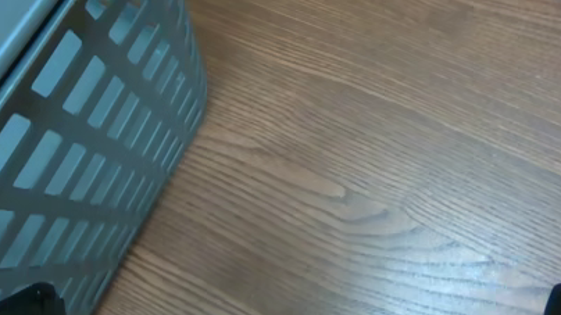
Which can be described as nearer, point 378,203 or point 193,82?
point 193,82

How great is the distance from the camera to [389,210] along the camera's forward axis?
0.379 metres

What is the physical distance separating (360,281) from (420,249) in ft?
0.184

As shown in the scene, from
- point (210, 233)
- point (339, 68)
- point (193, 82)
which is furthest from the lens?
point (339, 68)

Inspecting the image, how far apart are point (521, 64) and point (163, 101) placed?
0.318m

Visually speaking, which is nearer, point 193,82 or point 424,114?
point 193,82

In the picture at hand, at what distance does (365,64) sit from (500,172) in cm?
15.2

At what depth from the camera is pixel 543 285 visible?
1.164ft

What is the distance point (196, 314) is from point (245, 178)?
0.119 meters

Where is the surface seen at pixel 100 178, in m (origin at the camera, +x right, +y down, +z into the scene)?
(-0.098, 0.011, 0.250)

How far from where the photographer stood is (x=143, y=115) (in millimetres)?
272

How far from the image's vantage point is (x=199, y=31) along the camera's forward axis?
43.4 cm

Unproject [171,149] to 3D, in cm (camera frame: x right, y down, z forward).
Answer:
(-8.4, -0.7, 35.3)

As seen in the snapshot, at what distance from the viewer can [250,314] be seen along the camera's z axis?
0.369 m

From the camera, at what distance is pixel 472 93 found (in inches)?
15.64

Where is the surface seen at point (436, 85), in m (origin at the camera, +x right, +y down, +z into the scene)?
(0.142, -0.065, 0.402)

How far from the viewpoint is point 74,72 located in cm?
17.9

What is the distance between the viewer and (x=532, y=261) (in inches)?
14.16

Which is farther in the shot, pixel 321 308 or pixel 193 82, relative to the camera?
pixel 321 308

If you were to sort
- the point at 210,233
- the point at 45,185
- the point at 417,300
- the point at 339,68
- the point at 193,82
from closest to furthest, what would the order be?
1. the point at 45,185
2. the point at 193,82
3. the point at 417,300
4. the point at 210,233
5. the point at 339,68

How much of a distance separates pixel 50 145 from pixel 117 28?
59 mm

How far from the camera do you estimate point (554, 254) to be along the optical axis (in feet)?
1.179
